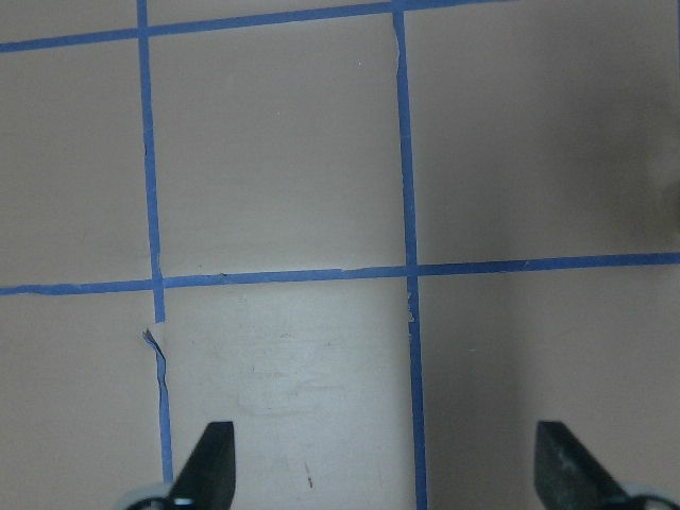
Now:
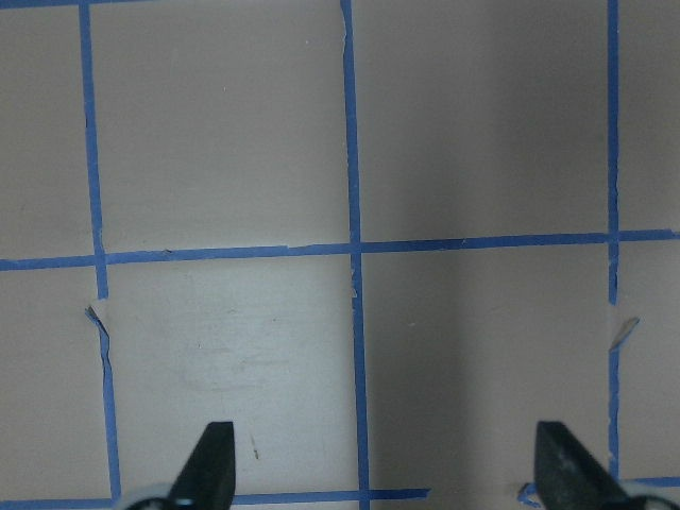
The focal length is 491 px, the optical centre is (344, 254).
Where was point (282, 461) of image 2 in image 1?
[337, 490]
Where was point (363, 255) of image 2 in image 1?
[420, 278]
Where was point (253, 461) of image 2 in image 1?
[307, 490]
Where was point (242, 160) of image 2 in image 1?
[296, 184]
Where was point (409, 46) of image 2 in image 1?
[465, 64]
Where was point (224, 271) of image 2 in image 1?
[278, 295]
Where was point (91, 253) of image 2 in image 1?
[149, 277]
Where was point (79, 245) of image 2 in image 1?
[137, 270]
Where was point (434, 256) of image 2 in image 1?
[493, 279]
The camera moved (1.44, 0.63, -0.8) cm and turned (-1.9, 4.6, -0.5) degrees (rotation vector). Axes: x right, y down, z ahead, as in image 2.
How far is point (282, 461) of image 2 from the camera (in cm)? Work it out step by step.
Match in image 1: (337, 490)
Lens distortion: small
Without the rotation = (337, 490) rotated by (1.9, -4.6, 0.5) degrees = (296, 471)
Disparity in x = 296 - 282 = 14 px
Pixels from centre = 296 - 344 = -48 px
Depth = (focal length * move right - pixels from centre * move ahead) / disparity = (491 * 1.44 - (-48) * (-0.8)) / 14 = (707.04 - 38.4) / 14 = 668.64 / 14 = 47.8 cm
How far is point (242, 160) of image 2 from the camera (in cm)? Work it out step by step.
Match in image 1: (296, 184)
Lens distortion: small
Without the rotation = (296, 184) rotated by (1.9, -4.6, 0.5) degrees = (256, 166)
Disparity in x = 256 - 242 = 14 px
Pixels from centre = 256 - 344 = -88 px
Depth = (focal length * move right - pixels from centre * move ahead) / disparity = (491 * 1.44 - (-88) * (-0.8)) / 14 = (707.04 - 70.4) / 14 = 636.64 / 14 = 45.5 cm
